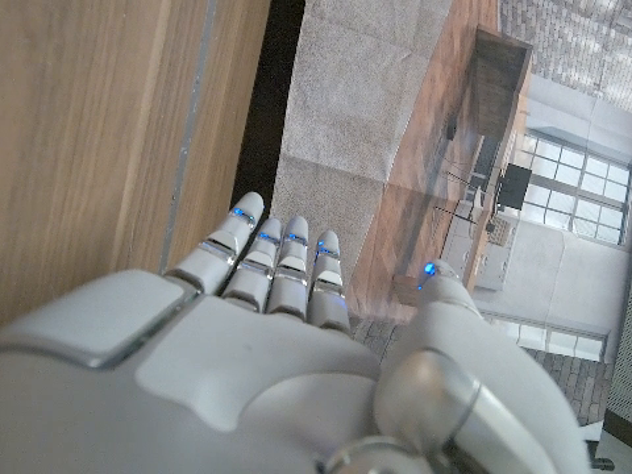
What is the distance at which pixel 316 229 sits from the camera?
0.52m

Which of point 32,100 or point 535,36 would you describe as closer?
point 32,100

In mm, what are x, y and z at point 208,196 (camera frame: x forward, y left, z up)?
(408, 141, 49)

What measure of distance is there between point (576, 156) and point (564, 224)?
130 mm

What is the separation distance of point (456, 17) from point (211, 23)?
449 millimetres

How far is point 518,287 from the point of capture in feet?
1.82

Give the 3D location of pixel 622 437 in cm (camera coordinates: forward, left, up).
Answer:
(102.2, -120.5, -73.0)

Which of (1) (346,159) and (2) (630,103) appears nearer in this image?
(1) (346,159)

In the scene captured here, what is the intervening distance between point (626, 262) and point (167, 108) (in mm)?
868

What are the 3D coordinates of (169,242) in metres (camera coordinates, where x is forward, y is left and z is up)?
(0.310, 0.146, -0.006)

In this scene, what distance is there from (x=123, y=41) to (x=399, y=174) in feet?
1.41

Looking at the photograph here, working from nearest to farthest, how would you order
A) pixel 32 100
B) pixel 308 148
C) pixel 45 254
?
1. pixel 32 100
2. pixel 45 254
3. pixel 308 148

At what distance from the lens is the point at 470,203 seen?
0.54 meters

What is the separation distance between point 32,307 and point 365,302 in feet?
1.46

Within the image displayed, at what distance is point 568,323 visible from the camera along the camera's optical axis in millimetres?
568

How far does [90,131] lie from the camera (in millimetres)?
173

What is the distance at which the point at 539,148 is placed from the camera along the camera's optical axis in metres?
0.54

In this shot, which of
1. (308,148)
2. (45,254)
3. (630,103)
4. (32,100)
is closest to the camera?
(32,100)

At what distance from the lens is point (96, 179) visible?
0.19 m

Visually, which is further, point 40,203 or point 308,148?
point 308,148

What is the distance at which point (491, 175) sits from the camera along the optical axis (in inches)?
21.09

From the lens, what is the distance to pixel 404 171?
52.1 cm

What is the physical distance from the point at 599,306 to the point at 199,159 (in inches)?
31.78
